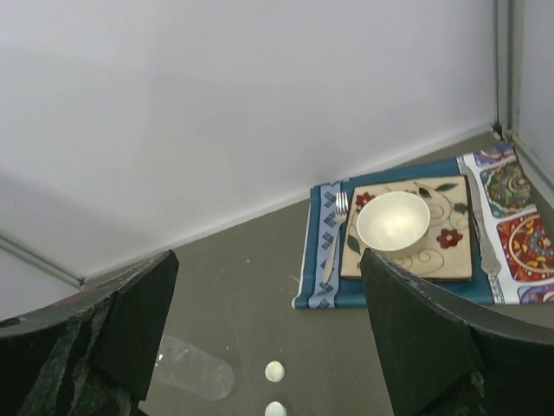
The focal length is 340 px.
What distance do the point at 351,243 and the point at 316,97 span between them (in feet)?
0.919

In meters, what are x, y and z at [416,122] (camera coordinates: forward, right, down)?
(0.686, 0.284, -0.179)

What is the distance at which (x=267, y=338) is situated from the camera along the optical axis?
0.607 meters

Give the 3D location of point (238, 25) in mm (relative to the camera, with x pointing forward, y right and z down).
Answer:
(544, -62, -299)

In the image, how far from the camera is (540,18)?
1.502ft

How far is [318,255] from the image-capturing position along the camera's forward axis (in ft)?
2.175

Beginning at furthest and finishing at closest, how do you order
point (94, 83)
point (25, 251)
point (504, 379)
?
point (25, 251)
point (94, 83)
point (504, 379)

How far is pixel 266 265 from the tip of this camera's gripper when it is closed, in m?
0.572

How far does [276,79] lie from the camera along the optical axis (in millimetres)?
612

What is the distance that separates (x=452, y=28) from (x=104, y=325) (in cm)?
66.5

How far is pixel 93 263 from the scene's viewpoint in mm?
1000

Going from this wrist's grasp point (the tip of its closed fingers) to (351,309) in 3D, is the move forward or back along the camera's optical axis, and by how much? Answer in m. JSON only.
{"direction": "forward", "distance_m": 0.419}

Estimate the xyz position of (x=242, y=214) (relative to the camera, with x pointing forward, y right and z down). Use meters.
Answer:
(0.846, -0.085, 0.009)

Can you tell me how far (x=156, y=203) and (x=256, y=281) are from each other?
1.073 feet

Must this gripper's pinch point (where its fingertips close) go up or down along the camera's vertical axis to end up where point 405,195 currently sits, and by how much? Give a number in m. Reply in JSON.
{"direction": "up", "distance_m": 0.046}

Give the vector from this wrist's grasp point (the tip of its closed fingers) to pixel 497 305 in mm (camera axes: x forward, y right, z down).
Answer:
(320, 312, 112)

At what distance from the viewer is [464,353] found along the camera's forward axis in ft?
0.231

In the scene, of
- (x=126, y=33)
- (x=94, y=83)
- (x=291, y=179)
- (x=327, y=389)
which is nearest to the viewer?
(x=327, y=389)

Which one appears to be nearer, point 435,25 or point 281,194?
point 435,25

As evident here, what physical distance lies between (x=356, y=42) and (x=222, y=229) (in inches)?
20.06

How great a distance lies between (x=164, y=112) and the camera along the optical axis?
0.652 metres

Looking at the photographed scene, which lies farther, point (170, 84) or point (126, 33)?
point (170, 84)

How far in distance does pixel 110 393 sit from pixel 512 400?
92mm

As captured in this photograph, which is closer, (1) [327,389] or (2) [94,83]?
(1) [327,389]

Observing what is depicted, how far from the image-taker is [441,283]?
1.695ft

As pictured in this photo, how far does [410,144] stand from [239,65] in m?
0.393

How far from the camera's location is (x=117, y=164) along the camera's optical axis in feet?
2.420
